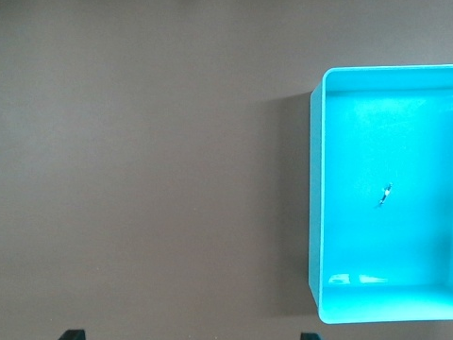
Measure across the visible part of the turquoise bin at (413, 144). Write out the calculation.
Actual span ≈ 31.8 cm
Edges: (412, 319), (415, 66)
Span in pixels = √((415 - 412)² + (319 - 66)²) = 253 px
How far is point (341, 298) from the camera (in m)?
0.538
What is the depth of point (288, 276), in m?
0.575
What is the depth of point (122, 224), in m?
0.564
